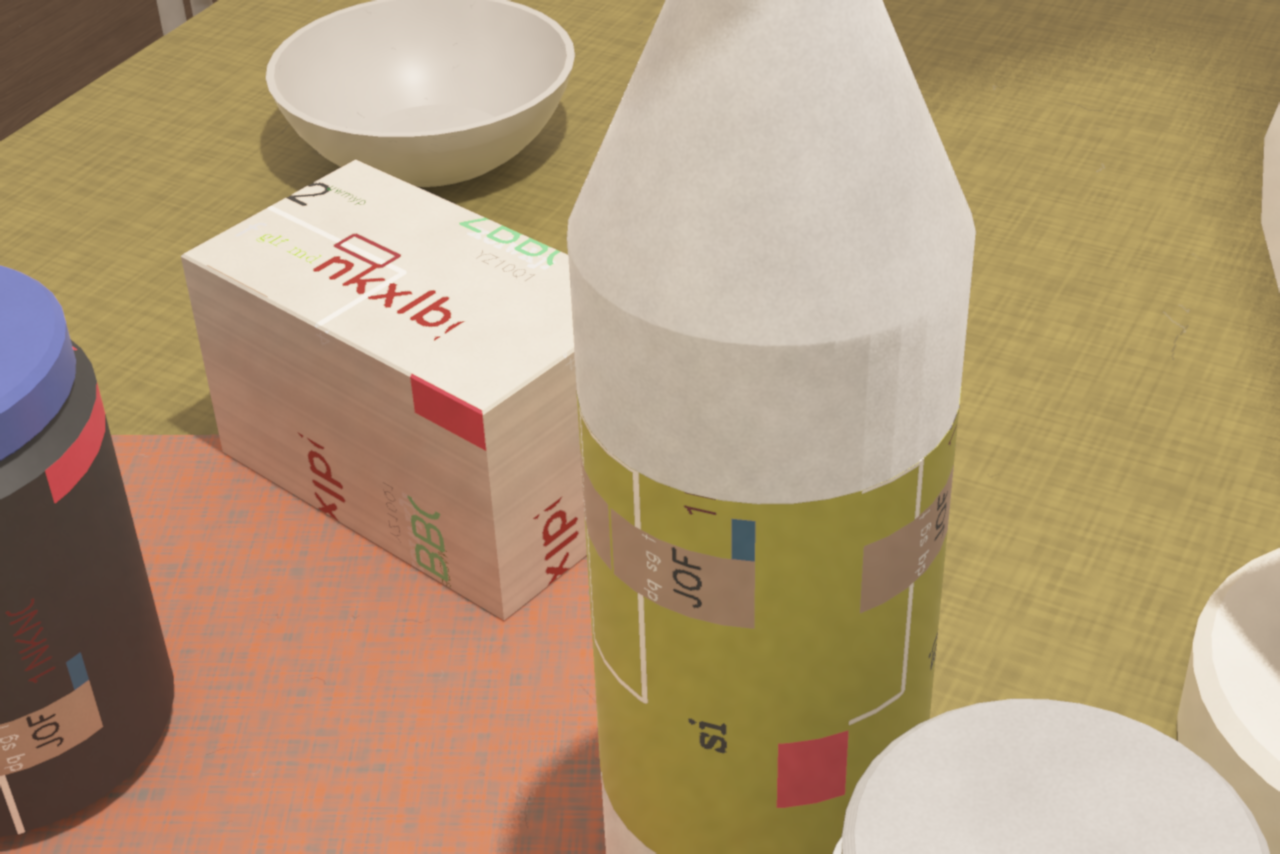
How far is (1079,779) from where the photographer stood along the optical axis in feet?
1.068

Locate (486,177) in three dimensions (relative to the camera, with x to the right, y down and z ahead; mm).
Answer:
(-60, -98, 734)

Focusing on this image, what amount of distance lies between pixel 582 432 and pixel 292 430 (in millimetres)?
215

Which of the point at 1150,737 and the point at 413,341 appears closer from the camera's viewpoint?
the point at 1150,737

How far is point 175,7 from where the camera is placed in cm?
208.9

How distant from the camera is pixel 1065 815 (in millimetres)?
319

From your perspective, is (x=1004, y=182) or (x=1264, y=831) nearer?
(x=1264, y=831)

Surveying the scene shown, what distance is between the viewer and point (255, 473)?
0.592 m

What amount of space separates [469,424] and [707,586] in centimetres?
15.2

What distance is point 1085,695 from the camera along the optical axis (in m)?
0.508

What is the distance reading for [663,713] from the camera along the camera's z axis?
387 millimetres

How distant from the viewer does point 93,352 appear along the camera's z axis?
64.8 cm

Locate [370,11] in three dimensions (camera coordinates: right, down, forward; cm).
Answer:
(-11.0, -17.0, 76.6)

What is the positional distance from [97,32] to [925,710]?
2625mm

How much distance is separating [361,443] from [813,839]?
198 millimetres

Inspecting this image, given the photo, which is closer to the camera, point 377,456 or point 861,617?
point 861,617

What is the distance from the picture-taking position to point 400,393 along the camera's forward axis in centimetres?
51.1

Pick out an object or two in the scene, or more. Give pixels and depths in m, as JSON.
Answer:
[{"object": "bowl", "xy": [423, 85], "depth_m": 0.774}]
